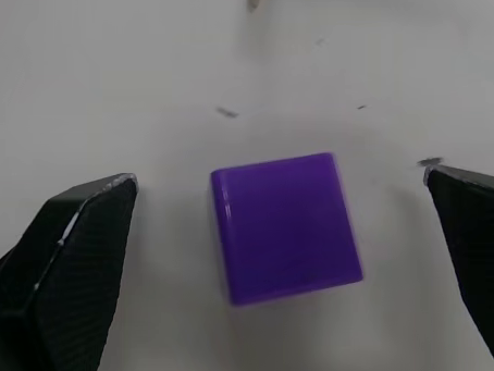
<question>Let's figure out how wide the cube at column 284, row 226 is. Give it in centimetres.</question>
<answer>2.9</answer>
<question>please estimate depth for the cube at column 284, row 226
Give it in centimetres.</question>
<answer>9.1</answer>
